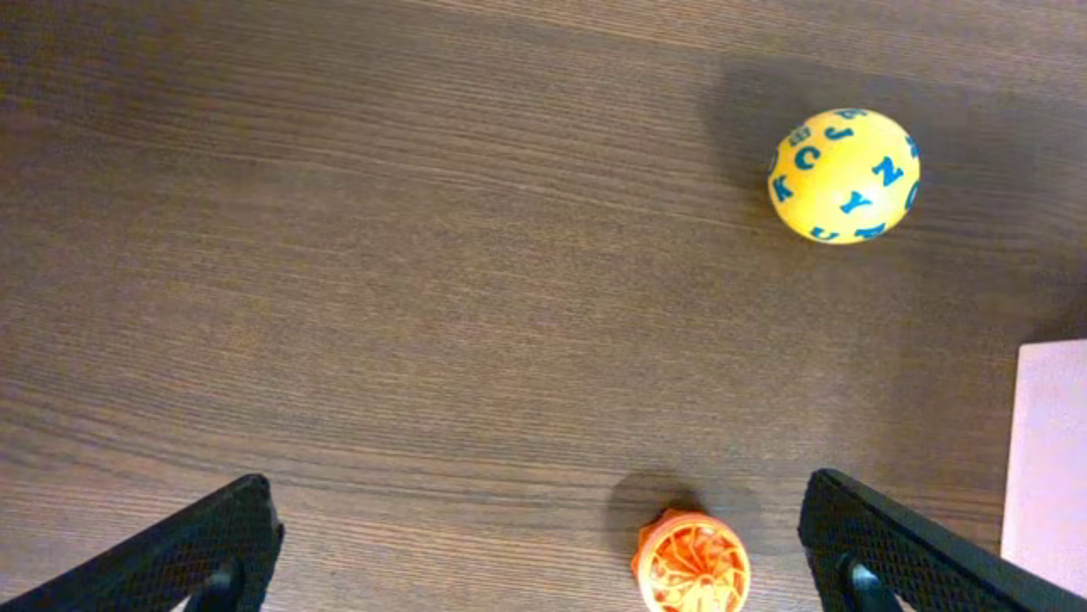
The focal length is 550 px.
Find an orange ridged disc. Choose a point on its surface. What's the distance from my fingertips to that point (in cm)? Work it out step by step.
Where the fingertips would meet: at (540, 503), depth ~ 9.5 cm
Orange ridged disc: at (692, 563), depth ~ 24.8 cm
Forward = object depth - fingertip depth = 24.8 - 9.5 = 15.3 cm
Right of the fingertips ~ 6.7 cm
Down from the fingertips ~ 8.2 cm
Straight-line distance = sqrt(forward**2 + right**2 + down**2) = sqrt(15.3**2 + 6.7**2 + 8.2**2) = 18.6 cm
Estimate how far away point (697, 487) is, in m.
0.282
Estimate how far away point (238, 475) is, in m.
0.271
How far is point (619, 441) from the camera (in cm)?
28.3
